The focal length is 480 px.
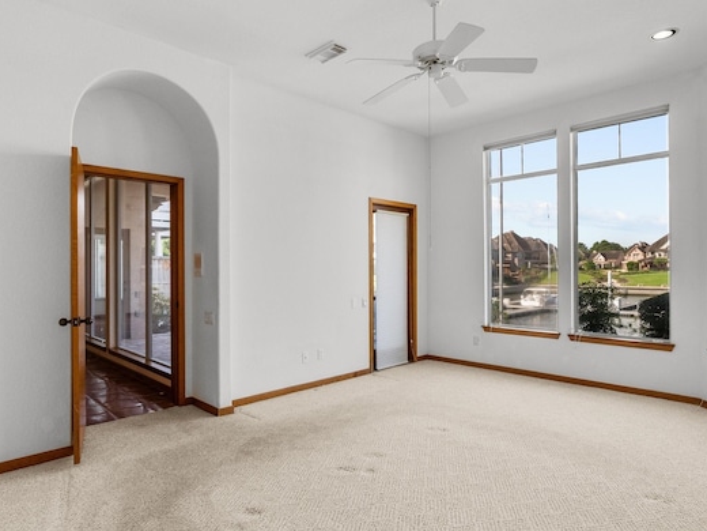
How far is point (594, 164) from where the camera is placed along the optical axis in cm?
520

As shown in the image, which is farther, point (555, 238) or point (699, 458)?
point (555, 238)

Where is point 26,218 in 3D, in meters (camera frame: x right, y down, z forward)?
(-2.19, -0.31, 3.20)

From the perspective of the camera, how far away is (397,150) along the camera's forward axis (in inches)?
246

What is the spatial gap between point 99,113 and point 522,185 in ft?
15.0

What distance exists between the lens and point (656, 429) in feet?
12.5

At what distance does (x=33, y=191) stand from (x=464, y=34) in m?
2.95

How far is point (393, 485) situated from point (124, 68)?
351 centimetres

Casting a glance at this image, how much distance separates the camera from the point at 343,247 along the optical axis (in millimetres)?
5515

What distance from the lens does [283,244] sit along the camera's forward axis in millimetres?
4892

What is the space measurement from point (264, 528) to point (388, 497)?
2.36ft

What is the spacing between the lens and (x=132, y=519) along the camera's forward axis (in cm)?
248

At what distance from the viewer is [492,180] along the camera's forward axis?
6.10 metres

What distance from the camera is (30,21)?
3.21 metres

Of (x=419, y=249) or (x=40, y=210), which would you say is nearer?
(x=40, y=210)

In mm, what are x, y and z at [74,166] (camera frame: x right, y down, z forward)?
(-1860, -655, 3190)

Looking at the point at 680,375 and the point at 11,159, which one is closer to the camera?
the point at 11,159

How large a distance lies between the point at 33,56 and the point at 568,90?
186 inches

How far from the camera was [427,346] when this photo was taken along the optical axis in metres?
6.66

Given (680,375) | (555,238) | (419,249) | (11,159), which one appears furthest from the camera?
(419,249)

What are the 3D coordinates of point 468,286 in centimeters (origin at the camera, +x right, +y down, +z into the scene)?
(149, 28, 623)

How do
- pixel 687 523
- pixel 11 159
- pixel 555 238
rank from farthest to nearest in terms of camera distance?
pixel 555 238, pixel 11 159, pixel 687 523

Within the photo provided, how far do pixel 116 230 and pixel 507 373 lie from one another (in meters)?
5.62
